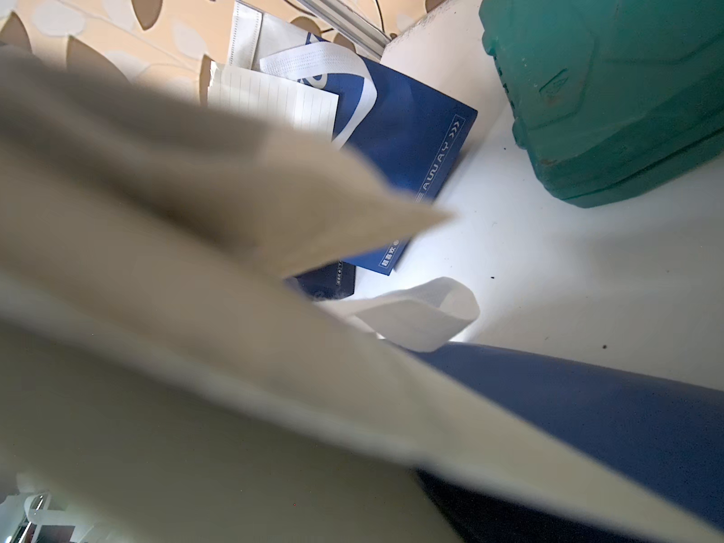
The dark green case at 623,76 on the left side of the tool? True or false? False
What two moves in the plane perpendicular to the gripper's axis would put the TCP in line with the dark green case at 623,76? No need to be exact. Right: 7in / up: 4in
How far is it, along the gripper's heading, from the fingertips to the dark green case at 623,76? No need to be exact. 5in
